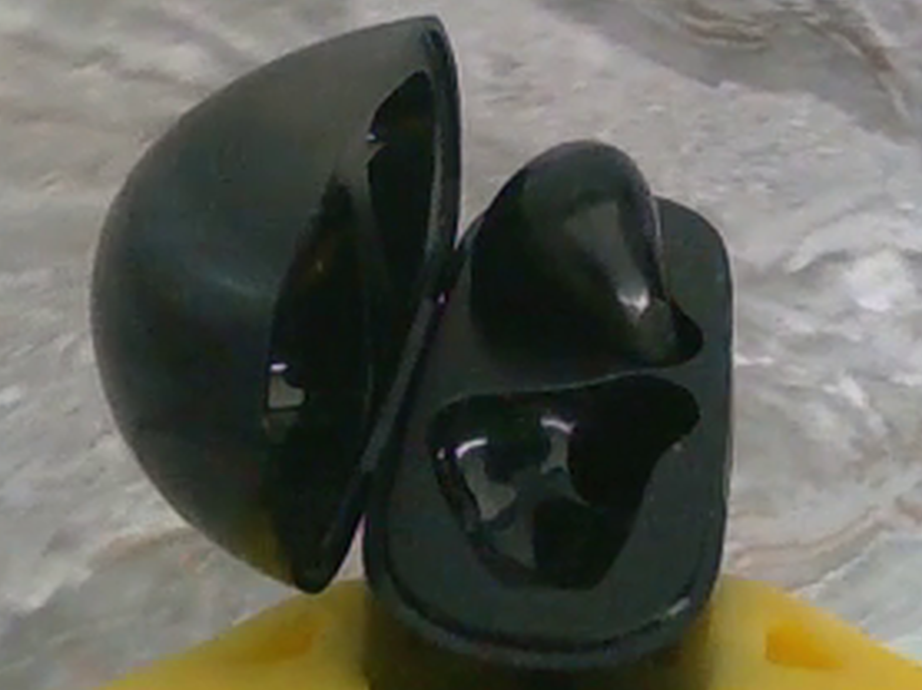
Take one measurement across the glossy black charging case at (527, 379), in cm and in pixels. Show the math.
Actual span ≈ 3.7 cm
Opposite edges: (280, 580), (713, 229)
Span in pixels = √((713 − 280)² + (580 − 229)²) = 557 px
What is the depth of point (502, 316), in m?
0.083
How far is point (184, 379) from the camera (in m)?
0.070
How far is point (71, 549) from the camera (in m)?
0.213
